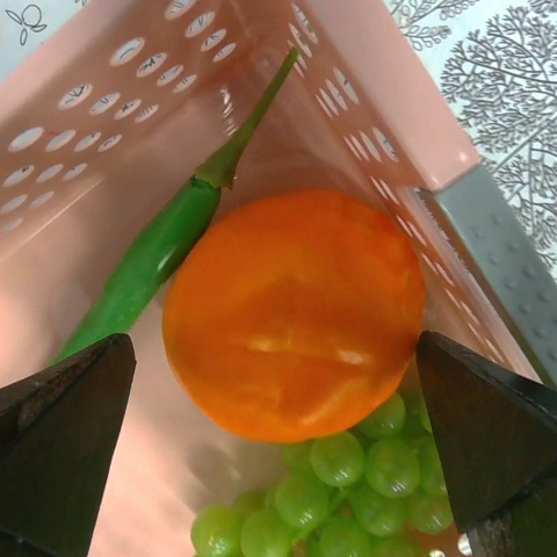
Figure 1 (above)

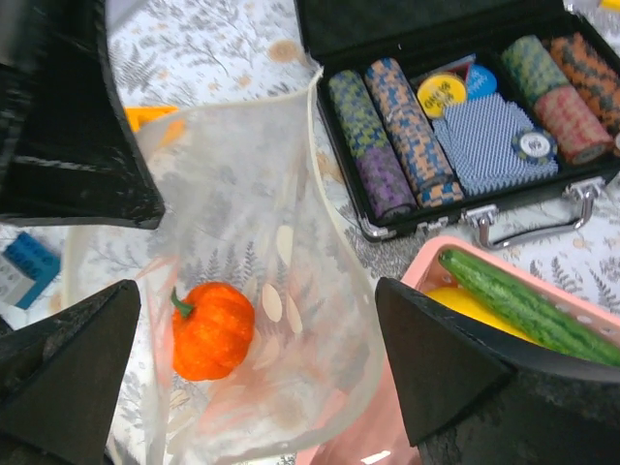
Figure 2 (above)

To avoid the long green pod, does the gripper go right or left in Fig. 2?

Left.

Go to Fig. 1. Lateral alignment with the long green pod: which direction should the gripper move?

Left.

